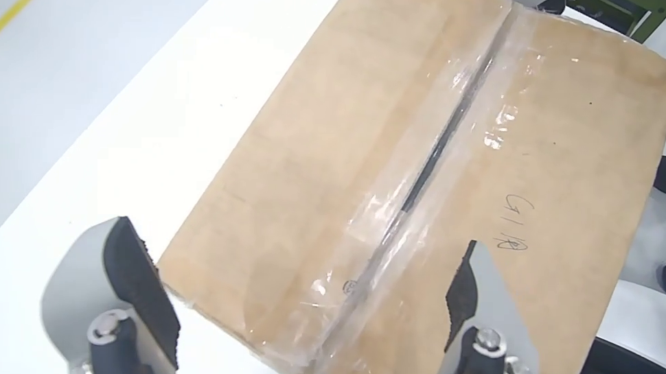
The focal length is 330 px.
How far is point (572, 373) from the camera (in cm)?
16.4
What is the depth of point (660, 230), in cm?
84.2
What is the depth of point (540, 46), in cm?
21.6
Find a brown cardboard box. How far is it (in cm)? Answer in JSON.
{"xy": [544, 173], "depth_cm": 19.4}
